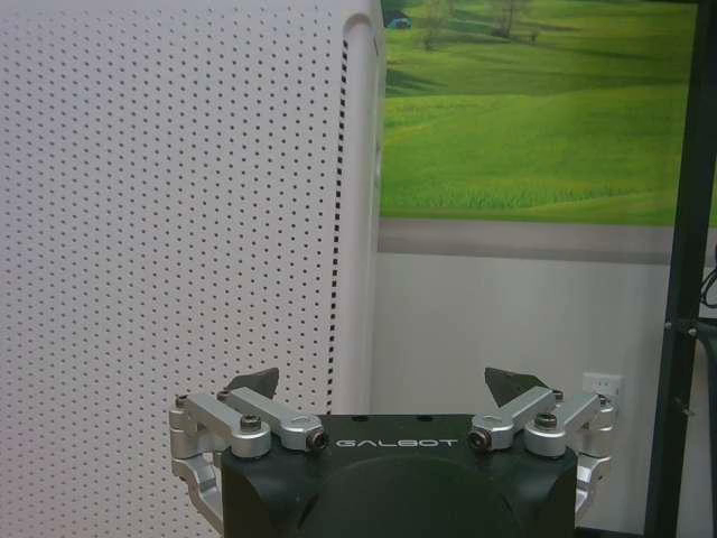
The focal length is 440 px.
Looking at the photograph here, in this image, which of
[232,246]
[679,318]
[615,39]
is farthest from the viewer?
[615,39]

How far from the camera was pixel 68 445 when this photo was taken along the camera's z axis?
2.008ft

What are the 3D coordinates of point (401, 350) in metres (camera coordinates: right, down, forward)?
(0.101, 0.179, 1.071)

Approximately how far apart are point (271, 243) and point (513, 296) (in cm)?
66.6

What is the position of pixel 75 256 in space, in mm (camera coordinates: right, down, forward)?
(-383, -27, 589)

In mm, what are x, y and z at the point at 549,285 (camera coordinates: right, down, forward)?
(433, 21, 1004)

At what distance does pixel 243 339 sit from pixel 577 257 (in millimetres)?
778

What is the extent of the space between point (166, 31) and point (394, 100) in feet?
1.915

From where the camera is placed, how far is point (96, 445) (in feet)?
1.987

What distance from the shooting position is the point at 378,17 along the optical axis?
2.016 ft

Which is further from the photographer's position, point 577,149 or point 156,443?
point 577,149

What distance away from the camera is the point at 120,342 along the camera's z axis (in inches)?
23.22

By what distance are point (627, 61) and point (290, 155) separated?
83.7cm

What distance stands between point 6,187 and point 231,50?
0.363 metres

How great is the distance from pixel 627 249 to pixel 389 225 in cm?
53.5

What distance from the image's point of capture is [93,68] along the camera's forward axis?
566 millimetres

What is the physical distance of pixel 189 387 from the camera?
57.9 cm

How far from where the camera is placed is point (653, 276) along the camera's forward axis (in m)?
0.968

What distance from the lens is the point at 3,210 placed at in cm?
59.9

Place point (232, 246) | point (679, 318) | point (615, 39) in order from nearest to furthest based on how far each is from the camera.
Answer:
point (232, 246) < point (679, 318) < point (615, 39)

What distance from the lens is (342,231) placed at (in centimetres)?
54.6

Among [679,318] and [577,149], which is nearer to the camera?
[679,318]

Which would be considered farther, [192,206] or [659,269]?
[659,269]
